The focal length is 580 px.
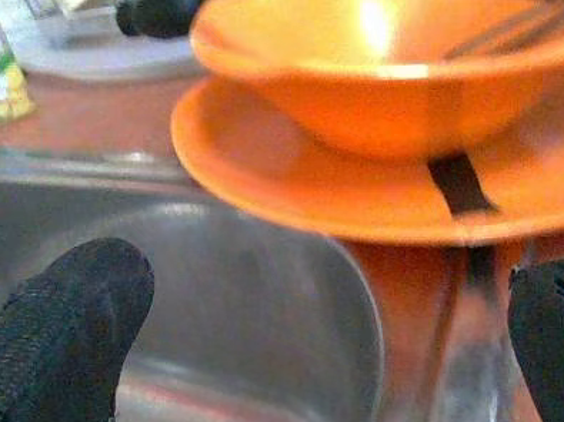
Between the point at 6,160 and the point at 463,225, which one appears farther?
the point at 6,160

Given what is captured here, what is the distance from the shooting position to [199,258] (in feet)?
0.960

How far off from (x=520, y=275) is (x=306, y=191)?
0.130 meters

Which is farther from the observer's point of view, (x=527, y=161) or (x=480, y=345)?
(x=527, y=161)

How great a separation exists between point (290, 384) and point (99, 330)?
25.2 centimetres

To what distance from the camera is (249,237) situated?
0.268 meters

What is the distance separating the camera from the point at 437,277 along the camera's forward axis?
0.650ft

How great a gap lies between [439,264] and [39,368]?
16.2cm

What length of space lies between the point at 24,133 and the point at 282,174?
238 mm

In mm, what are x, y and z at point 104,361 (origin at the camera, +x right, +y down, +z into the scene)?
(-25, 21, 80)

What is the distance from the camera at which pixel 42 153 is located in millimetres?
346

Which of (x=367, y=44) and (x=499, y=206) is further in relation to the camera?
(x=367, y=44)

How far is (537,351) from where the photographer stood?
0.090 meters

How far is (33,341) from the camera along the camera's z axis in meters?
0.066

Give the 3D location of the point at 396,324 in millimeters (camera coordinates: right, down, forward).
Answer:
(37, 37, 188)

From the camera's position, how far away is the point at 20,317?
0.070 meters

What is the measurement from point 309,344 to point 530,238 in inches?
4.79

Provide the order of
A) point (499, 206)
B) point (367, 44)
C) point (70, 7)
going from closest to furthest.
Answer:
point (499, 206) < point (367, 44) < point (70, 7)

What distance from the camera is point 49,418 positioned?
6.5 centimetres

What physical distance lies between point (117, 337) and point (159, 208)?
20.5 cm

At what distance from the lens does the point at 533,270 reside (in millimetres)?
96

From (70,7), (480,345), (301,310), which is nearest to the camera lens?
(480,345)

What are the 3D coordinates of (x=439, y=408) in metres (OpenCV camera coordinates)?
(0.043, 0.054, 0.156)
